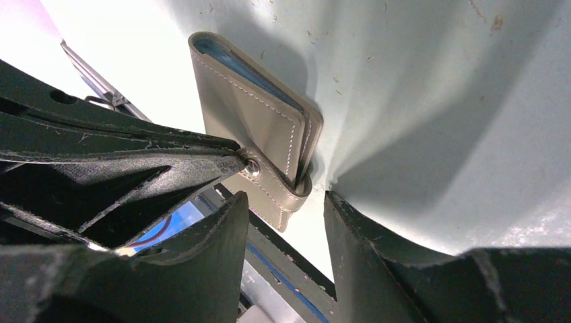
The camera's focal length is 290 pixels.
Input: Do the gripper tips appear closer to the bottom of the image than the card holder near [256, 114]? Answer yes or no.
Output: yes
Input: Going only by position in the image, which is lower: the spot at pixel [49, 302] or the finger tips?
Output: the spot at pixel [49, 302]
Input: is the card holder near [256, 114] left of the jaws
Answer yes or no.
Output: yes
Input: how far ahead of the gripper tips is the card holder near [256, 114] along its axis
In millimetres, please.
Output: 14 millimetres
